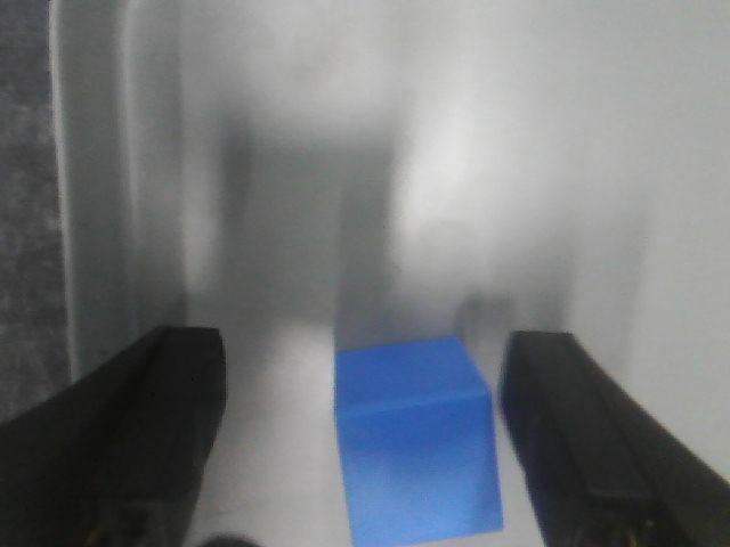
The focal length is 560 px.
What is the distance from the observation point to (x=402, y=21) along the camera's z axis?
138mm

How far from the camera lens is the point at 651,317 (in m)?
0.159

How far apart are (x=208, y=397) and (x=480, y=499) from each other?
64mm

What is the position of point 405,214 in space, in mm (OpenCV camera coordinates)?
(14, -9, 147)

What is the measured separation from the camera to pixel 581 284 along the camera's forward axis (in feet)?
0.511

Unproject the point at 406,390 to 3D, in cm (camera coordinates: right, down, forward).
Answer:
(1.2, 3.2, 12.6)

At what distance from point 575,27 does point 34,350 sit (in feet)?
0.537

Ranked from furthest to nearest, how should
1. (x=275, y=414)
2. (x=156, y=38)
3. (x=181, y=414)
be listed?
(x=275, y=414)
(x=156, y=38)
(x=181, y=414)

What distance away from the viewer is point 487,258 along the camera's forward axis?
0.152 meters

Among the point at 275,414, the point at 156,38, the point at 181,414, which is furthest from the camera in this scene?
the point at 275,414

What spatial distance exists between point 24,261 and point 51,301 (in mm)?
12

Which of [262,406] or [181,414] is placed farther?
[262,406]

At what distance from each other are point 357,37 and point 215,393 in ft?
0.291

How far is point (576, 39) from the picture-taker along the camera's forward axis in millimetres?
142

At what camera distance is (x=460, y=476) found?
0.124 m

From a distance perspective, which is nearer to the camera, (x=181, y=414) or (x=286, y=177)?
(x=181, y=414)

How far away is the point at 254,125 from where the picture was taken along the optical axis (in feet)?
0.462

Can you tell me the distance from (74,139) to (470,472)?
115 mm

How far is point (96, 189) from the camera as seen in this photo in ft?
0.447

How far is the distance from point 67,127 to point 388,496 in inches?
4.25

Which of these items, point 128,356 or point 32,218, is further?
point 32,218

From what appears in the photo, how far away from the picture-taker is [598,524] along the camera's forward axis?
77 mm

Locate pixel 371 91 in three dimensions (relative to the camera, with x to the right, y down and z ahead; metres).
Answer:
(0.005, -0.039, 0.141)
